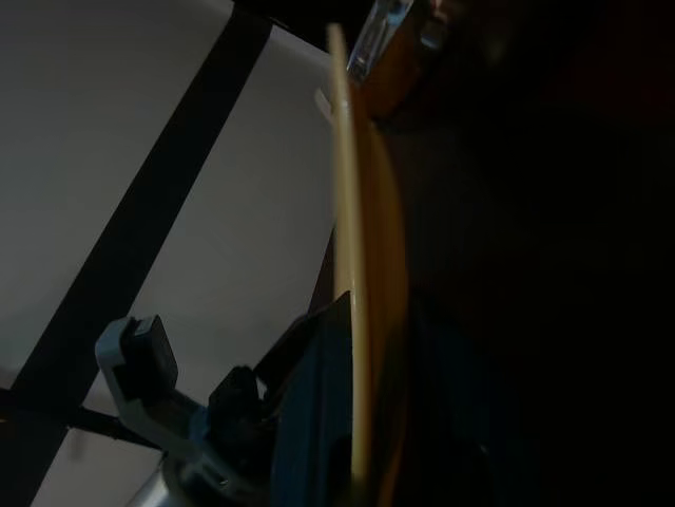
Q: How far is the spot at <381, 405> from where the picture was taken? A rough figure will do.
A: Relative to the camera, the spot at <381, 405> sits at a depth of 72 millimetres.
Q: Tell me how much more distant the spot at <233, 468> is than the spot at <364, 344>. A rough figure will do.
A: Along the optical axis, the spot at <233, 468> is offset behind the spot at <364, 344> by 146 millimetres.
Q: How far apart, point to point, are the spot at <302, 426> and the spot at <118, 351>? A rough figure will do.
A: The distance of the spot at <302, 426> from the spot at <118, 351> is about 182 millimetres.
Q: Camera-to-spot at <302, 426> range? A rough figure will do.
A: The spot at <302, 426> is at a depth of 70 millimetres.
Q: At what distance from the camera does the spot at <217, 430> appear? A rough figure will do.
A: As far as I can tell, the spot at <217, 430> is 222 millimetres from the camera.
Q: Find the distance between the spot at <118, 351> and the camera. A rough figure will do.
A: In this image, the depth of the spot at <118, 351> is roughly 216 millimetres.
